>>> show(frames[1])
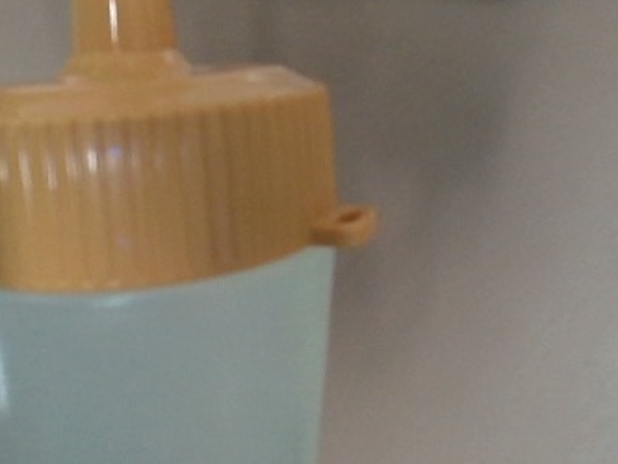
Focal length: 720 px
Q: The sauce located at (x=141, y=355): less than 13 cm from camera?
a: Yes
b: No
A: a: Yes
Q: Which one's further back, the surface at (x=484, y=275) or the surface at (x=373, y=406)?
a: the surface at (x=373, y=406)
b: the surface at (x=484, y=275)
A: a: the surface at (x=373, y=406)
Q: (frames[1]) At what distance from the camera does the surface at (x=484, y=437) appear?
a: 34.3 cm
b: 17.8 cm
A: a: 34.3 cm
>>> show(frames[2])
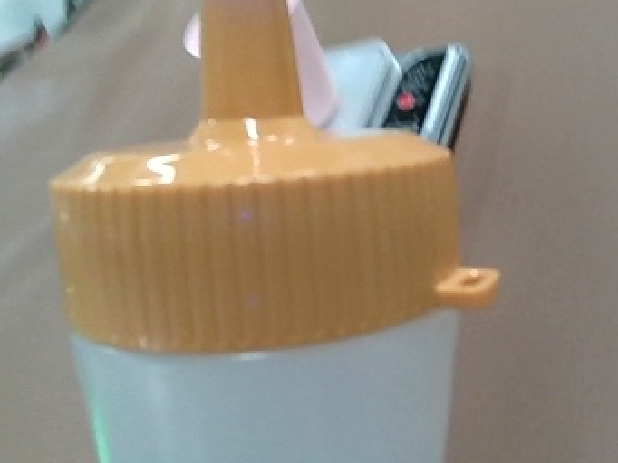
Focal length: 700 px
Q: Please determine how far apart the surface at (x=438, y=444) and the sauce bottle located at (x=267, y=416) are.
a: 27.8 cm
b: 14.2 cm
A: b: 14.2 cm
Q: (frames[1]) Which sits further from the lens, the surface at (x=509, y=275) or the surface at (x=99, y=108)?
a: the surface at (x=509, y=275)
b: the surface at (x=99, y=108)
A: a: the surface at (x=509, y=275)
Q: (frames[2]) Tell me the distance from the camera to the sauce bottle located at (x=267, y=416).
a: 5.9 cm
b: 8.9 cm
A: b: 8.9 cm
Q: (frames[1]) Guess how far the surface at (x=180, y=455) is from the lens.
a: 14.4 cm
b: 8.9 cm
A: b: 8.9 cm
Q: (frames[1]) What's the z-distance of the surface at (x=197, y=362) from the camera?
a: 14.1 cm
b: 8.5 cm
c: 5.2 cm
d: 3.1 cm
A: b: 8.5 cm
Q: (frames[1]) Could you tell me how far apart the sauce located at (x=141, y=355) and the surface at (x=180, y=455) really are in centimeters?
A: 1.5 cm.
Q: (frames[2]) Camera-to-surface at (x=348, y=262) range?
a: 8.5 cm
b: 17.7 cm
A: a: 8.5 cm
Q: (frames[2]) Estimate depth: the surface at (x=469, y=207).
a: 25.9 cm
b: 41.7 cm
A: b: 41.7 cm
